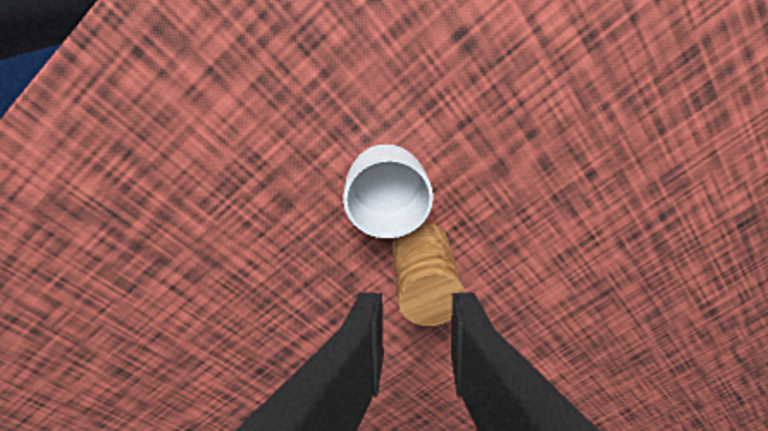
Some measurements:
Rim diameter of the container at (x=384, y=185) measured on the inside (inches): 2
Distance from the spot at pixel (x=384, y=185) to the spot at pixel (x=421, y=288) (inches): 3
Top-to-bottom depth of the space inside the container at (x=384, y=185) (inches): 1
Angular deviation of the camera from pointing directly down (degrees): 29
